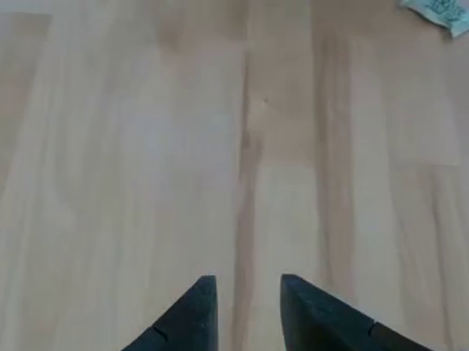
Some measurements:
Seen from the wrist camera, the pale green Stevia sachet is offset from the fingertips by 16.4 centimeters right.
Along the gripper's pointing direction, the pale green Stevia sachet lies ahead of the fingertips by 22.0 centimeters.
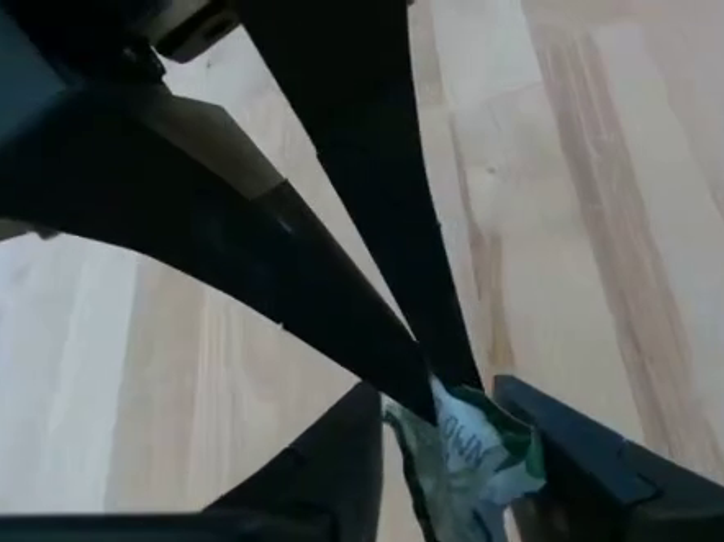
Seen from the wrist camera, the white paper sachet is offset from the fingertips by 0.4 centimeters right.
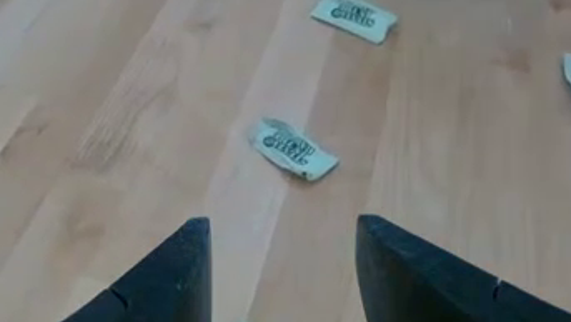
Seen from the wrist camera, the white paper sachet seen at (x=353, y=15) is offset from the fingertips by 8.4 centimeters right.
